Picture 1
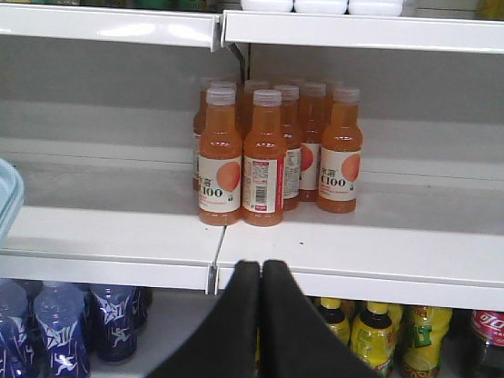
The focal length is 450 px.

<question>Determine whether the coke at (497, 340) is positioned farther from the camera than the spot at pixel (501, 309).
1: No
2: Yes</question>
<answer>2</answer>
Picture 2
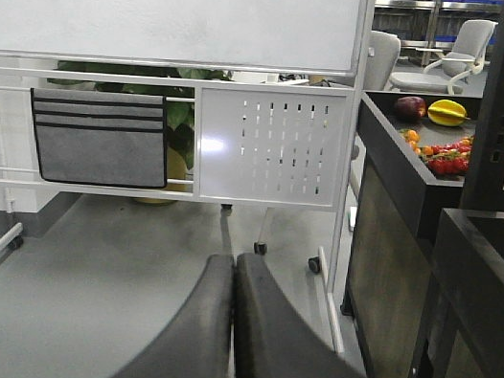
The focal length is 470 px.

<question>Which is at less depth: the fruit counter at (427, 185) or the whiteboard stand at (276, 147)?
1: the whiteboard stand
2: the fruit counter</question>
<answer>2</answer>
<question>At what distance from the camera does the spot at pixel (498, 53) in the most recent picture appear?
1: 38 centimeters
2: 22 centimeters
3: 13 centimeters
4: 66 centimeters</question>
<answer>4</answer>
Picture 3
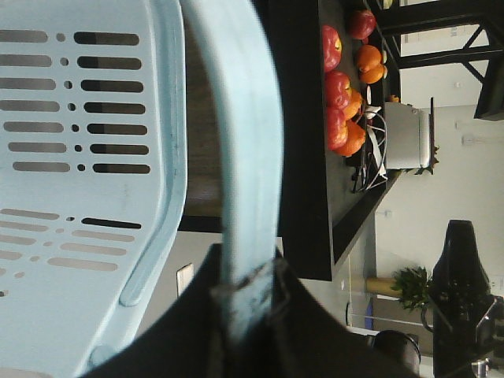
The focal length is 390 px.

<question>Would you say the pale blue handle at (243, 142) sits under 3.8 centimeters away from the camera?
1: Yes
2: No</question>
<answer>2</answer>
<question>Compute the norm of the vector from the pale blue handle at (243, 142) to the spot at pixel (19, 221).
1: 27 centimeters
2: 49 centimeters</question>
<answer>1</answer>
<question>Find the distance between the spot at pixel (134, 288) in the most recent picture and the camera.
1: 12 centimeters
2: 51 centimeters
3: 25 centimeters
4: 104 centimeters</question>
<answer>3</answer>
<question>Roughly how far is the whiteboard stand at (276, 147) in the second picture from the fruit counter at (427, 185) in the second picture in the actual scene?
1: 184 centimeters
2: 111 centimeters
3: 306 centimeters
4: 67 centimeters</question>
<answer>4</answer>
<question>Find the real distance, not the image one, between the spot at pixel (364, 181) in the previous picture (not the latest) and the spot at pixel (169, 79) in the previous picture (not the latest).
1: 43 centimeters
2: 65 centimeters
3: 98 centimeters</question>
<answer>2</answer>
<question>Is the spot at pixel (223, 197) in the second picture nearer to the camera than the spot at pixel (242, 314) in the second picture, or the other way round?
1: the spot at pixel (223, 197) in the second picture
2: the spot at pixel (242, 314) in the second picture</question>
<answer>2</answer>
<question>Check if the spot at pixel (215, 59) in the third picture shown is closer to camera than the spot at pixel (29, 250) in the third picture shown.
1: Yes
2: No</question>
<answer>1</answer>
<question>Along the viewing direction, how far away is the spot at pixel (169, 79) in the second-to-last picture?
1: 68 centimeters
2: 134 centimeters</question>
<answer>2</answer>
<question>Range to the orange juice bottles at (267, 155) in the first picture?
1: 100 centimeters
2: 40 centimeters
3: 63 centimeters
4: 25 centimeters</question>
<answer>3</answer>
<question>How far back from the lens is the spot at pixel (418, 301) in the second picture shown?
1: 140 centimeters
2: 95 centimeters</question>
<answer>2</answer>
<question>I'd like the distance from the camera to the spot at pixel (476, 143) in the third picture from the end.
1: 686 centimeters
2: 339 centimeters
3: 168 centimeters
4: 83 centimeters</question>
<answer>4</answer>
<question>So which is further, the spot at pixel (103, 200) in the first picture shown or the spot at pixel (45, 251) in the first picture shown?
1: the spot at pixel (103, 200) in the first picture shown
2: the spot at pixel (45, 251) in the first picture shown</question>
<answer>1</answer>
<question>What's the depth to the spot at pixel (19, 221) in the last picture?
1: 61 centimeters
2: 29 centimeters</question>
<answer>2</answer>
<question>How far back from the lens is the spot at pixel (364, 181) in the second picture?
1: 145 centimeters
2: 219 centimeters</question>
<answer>1</answer>
